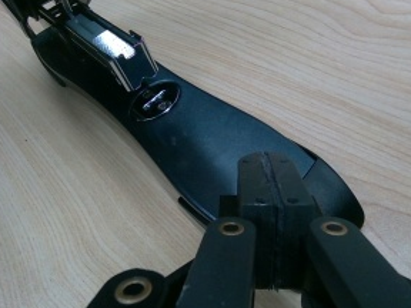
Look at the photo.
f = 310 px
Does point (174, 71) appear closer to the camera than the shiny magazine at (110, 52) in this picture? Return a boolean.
false
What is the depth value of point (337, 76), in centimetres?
Its depth is about 15.6 centimetres.
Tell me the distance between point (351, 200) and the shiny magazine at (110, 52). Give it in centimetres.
It's about 11.8 centimetres.
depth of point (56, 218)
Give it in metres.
That's 0.153 metres.
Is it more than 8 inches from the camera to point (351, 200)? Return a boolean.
false
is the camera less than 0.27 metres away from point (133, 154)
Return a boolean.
true
